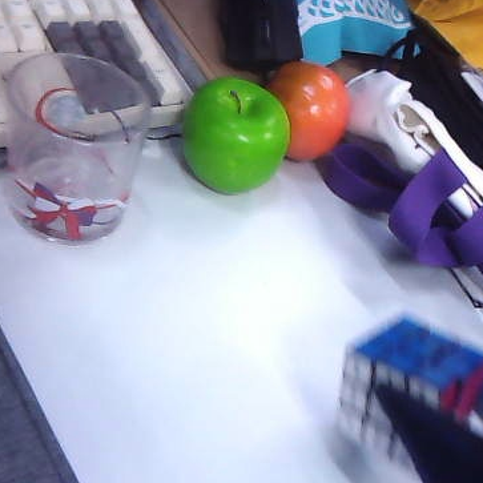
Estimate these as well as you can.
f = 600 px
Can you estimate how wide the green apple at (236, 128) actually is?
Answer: ~0.078 m
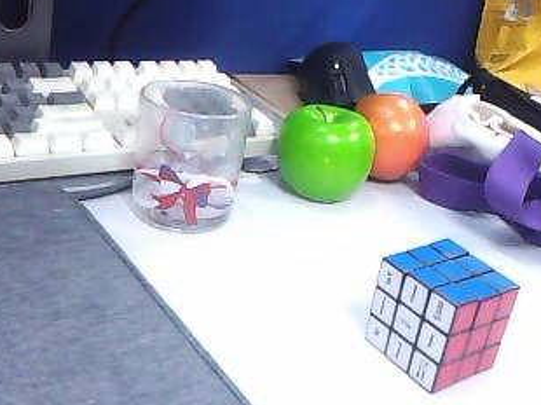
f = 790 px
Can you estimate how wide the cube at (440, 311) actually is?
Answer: ~0.082 m
